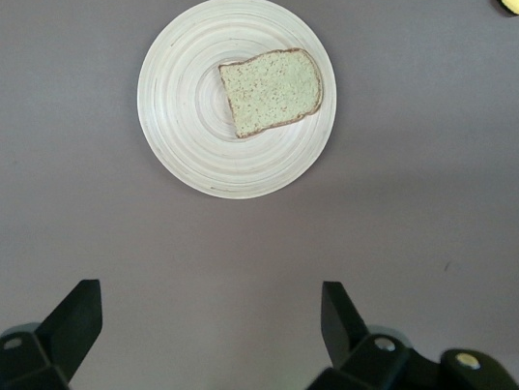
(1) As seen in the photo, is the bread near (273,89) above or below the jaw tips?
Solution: above
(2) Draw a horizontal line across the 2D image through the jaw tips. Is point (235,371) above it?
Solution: no
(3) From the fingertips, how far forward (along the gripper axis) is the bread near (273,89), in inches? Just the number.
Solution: 16.3
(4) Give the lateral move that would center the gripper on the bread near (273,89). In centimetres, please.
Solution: right: 6.8
